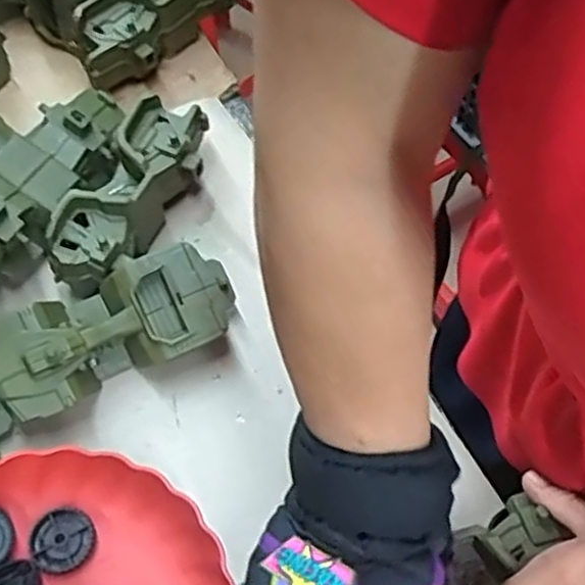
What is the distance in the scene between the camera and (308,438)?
1.192 feet

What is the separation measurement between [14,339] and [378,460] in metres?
0.298

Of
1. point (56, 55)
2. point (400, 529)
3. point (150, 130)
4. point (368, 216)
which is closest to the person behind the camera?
point (368, 216)

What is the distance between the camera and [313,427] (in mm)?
353

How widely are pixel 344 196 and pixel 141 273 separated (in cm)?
32.4

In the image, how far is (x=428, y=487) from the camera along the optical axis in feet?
1.174

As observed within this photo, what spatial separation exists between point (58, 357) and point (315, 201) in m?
0.321

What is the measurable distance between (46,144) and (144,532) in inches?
13.00

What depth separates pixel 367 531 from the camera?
1.189 feet

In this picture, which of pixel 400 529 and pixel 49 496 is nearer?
pixel 400 529

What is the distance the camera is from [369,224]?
262 millimetres

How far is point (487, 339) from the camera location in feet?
1.510

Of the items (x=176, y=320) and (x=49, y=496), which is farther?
(x=176, y=320)

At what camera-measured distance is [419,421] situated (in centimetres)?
34.8

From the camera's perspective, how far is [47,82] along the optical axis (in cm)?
76.2

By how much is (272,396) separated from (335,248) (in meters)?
0.317

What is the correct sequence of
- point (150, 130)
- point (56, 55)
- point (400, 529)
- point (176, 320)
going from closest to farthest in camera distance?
point (400, 529), point (176, 320), point (150, 130), point (56, 55)

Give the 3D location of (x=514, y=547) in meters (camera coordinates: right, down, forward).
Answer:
(0.133, 0.154, 0.436)

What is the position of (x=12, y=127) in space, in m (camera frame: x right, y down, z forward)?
(-0.254, -0.149, 0.693)

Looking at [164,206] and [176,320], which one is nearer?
[176,320]

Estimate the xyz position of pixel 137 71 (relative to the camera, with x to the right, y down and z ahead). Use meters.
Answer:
(-0.148, -0.210, 0.734)

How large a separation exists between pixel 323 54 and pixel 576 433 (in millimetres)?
271

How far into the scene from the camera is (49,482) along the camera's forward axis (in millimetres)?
507
